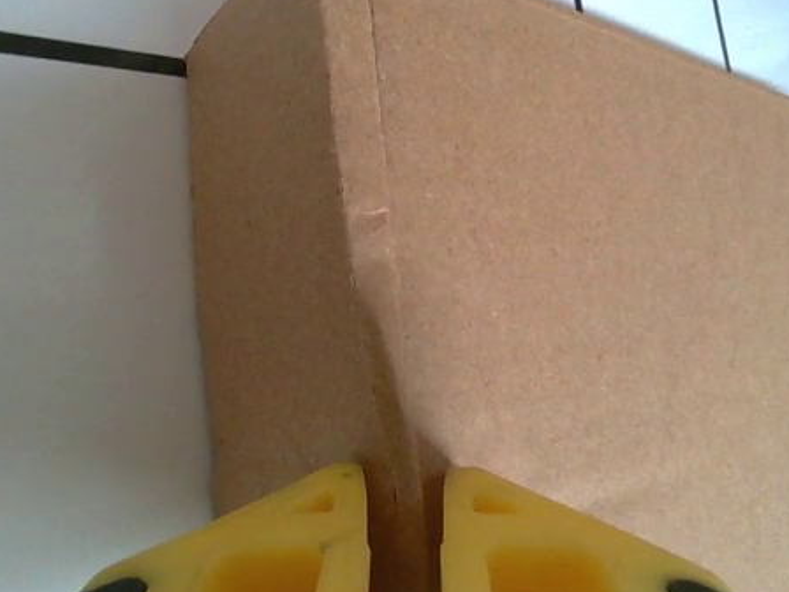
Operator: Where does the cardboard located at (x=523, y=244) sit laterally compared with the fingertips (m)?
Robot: Probably 0.022 m right.
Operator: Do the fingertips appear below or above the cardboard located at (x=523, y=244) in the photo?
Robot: In the photo, the fingertips are below the cardboard located at (x=523, y=244).
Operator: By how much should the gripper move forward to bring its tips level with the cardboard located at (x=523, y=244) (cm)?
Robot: Estimated 4.0 cm.
